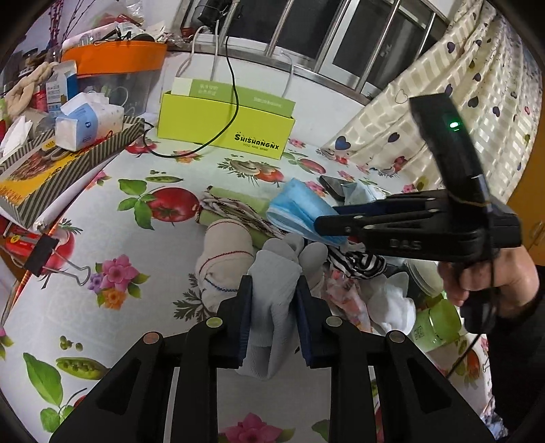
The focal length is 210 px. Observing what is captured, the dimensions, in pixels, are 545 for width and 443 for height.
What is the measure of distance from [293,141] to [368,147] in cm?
23.6

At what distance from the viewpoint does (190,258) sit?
0.192m

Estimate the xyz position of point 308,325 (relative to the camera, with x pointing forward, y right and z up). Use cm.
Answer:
(7.6, 1.5, -3.9)

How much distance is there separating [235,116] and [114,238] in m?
0.292

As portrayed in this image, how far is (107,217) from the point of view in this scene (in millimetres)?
184

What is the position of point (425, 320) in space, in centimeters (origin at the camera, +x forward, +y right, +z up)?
(17.4, 17.7, -10.5)

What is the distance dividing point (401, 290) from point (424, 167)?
68.4cm

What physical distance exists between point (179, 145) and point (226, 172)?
12.7 cm

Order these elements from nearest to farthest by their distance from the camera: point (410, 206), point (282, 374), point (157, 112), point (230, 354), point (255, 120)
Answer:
point (230, 354) < point (282, 374) < point (410, 206) < point (255, 120) < point (157, 112)

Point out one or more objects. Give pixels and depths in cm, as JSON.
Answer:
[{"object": "beige sock", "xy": [225, 249], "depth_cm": 15.7}, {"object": "mask", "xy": [296, 208], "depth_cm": 20.8}, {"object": "white cloth", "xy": [392, 307], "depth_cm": 16.8}, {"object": "light grey sock", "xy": [273, 327], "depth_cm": 10.7}, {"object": "green bottle", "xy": [439, 322], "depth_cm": 15.5}, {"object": "open yellow-green box", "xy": [221, 126], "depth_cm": 36.6}]

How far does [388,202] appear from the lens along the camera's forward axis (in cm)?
18.0

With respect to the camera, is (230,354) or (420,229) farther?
(420,229)

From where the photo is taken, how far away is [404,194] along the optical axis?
0.176 meters

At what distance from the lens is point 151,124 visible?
1.313 ft

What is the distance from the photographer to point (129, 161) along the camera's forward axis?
0.877 feet

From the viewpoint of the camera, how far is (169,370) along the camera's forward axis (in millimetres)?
60

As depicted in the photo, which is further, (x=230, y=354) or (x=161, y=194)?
(x=161, y=194)

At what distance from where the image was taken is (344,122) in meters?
0.545
